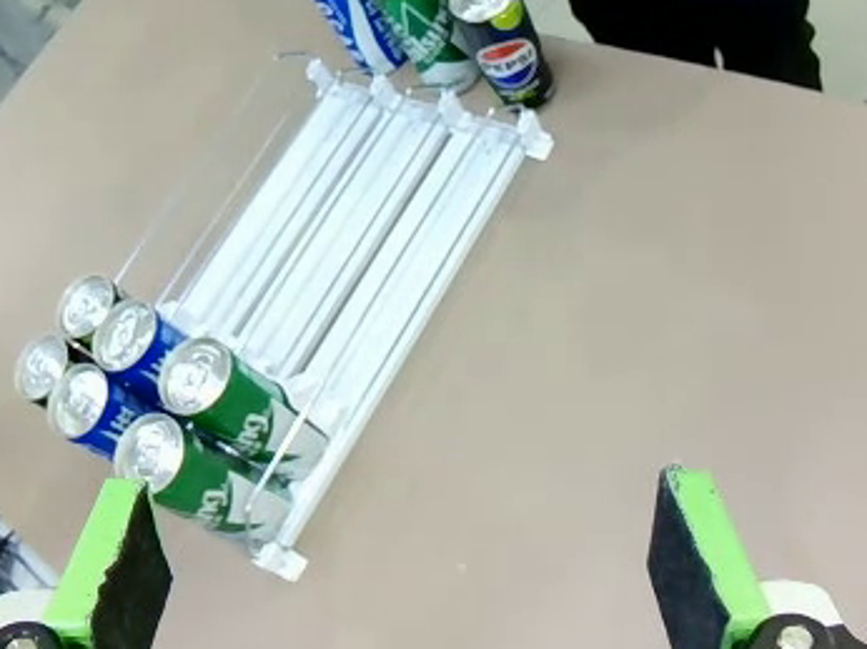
- width across the green can at <206, 384>: 1.9 in.
- depth at the green can at <206, 384>: 20.3 in.
